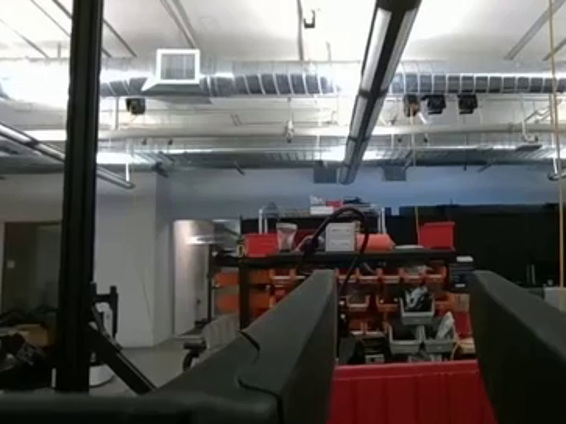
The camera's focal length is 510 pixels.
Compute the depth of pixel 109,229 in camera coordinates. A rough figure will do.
It's roughly 600 cm from the lens.
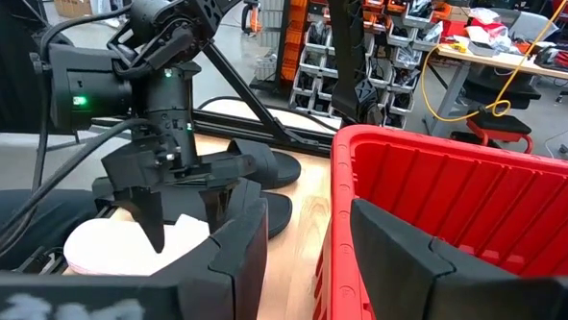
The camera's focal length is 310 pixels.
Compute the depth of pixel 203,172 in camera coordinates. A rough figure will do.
It's roughly 30 cm from the lens.
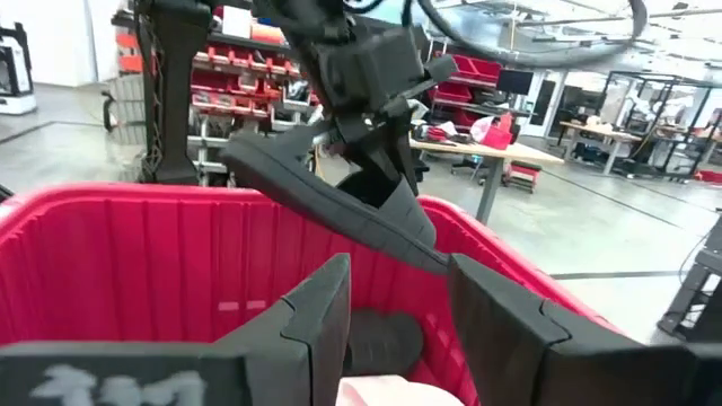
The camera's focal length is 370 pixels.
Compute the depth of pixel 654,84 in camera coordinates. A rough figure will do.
It's roughly 558 cm from the lens.
